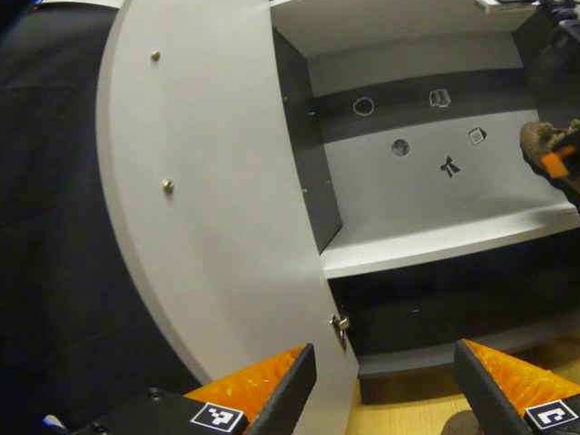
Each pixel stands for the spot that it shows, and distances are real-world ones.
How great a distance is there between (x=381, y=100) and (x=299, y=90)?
174 millimetres

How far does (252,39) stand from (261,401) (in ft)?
1.225

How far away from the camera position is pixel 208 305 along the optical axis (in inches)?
6.68

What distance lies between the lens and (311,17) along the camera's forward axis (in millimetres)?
389

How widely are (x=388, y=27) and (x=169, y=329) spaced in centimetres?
61.4

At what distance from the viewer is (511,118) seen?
1.450ft

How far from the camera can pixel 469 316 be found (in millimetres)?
389

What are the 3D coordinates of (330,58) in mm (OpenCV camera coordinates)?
(56, -387, 541)

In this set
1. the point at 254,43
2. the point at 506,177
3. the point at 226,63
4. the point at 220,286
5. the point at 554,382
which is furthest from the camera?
the point at 506,177

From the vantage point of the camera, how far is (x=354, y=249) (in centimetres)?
39.7

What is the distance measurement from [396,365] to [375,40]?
2.230 ft

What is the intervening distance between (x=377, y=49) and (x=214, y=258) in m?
0.576

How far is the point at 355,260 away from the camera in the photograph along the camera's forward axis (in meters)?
0.347

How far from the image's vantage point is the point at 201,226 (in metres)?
0.185

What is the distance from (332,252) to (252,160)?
21.1 cm

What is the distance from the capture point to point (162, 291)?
140 mm

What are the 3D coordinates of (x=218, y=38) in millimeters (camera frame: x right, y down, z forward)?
(-86, -184, 223)

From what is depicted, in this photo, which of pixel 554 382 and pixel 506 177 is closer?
pixel 554 382

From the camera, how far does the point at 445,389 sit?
1.185ft

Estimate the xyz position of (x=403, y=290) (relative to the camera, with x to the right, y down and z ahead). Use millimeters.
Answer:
(227, 174, 553)

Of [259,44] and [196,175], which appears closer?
[196,175]

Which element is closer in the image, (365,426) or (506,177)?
(365,426)

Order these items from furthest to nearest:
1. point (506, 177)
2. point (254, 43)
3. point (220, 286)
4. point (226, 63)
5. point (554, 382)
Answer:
1. point (506, 177)
2. point (254, 43)
3. point (226, 63)
4. point (220, 286)
5. point (554, 382)
